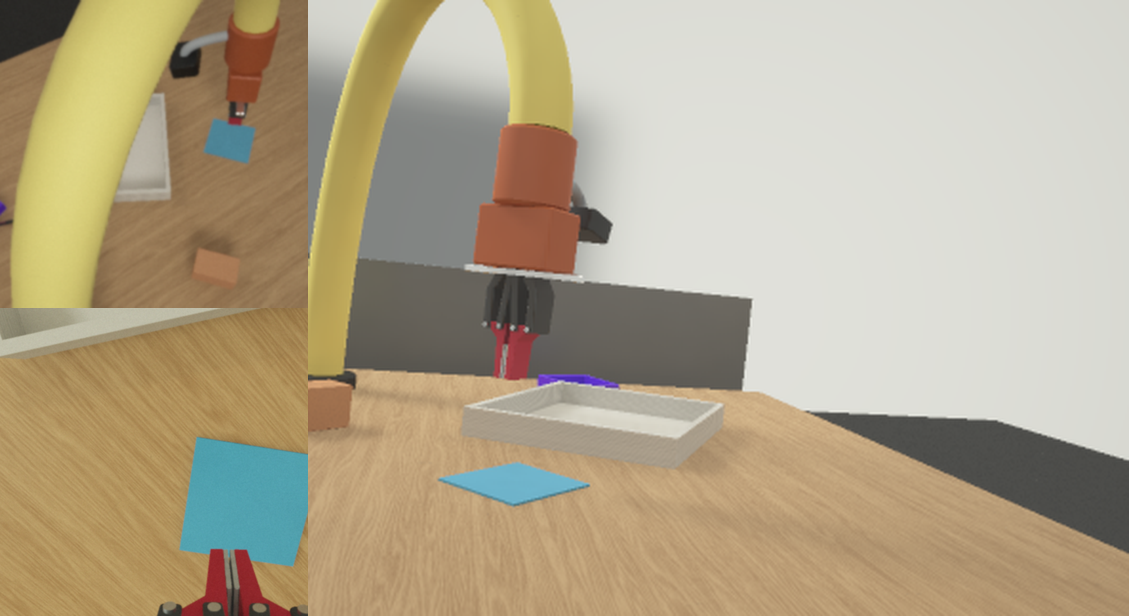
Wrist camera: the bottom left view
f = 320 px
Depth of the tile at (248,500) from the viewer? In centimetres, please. Estimated at 23.1 centimetres.
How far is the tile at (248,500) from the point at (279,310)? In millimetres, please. Best guess: 131 millimetres.
